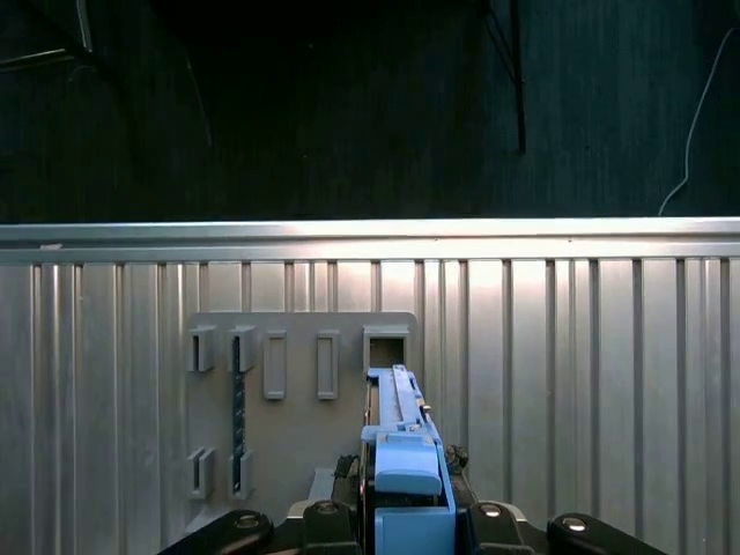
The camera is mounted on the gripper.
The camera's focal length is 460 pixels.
In the comparison between point x=467, y=537 and the grey fixture plate at x=295, y=429, the closer to the camera is point x=467, y=537.
The difference in camera distance, point x=276, y=89 minus point x=116, y=456, is 83 cm.
Relative to the camera, point x=461, y=60 sits at a depth of 124 cm.
The vector from the grey fixture plate at x=295, y=429 to point x=681, y=406 has a length of 35 cm.
Along the camera's viewing axis, point x=594, y=30 is 123 cm out.
The nearer to the camera, of point x=681, y=406 and point x=392, y=117, is point x=681, y=406.
